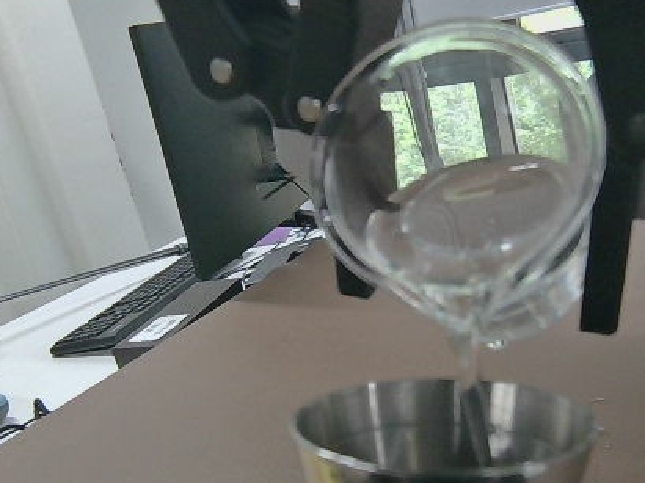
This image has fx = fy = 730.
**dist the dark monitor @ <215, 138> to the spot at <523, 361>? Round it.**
56cm

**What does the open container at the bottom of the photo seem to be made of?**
Shiny metal

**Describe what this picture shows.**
A gripper tilts a clear glass container so that clear liquid pours into a metal cup on a brown surface, with a monitor, a keyboard and windows in the background.

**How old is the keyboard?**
The photo can't show how old the keyboard is.

